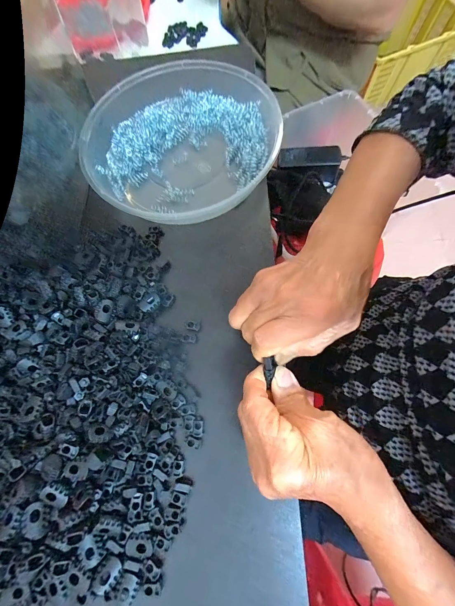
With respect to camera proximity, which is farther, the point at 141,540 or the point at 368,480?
the point at 141,540

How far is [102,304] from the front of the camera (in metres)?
0.24

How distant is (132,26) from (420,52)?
1.25 meters

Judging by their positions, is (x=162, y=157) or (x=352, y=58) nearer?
(x=162, y=157)

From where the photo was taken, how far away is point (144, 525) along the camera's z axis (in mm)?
211

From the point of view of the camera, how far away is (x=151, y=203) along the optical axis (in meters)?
0.31

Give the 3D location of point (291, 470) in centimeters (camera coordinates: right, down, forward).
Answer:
(3.5, 9.3, 14.4)

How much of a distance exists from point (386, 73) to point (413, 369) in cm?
147.9

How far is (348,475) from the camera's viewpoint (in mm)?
151

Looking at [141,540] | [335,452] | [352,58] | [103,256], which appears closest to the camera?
[335,452]

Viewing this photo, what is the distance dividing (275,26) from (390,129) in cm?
58.7

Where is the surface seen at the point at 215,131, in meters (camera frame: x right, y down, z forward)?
(-0.016, -0.223, 0.337)

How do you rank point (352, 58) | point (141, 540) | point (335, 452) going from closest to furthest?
point (335, 452)
point (141, 540)
point (352, 58)

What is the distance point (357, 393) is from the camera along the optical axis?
28.5 centimetres

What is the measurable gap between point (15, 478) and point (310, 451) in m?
0.23

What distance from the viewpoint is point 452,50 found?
46.40 inches

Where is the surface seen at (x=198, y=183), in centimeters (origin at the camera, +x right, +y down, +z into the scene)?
(-3.6, -14.6, 31.6)

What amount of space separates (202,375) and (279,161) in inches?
20.03

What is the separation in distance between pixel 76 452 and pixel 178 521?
0.328 feet

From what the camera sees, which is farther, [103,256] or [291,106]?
[291,106]

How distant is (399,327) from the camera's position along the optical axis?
0.27 meters

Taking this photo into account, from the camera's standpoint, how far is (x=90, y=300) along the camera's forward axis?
255 millimetres

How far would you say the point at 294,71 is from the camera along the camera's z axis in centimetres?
61.7
